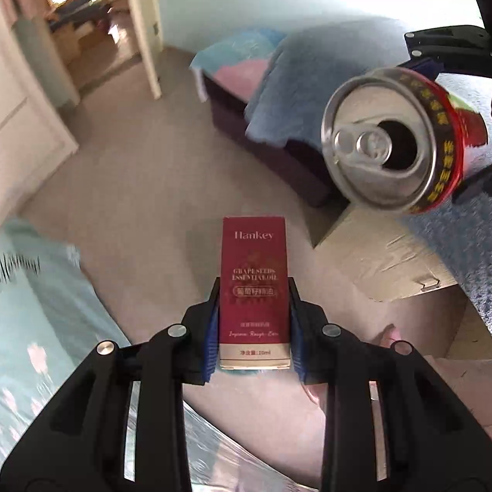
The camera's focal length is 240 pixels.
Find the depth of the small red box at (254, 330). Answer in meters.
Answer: 0.094 m
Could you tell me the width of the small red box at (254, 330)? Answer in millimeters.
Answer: 30 mm
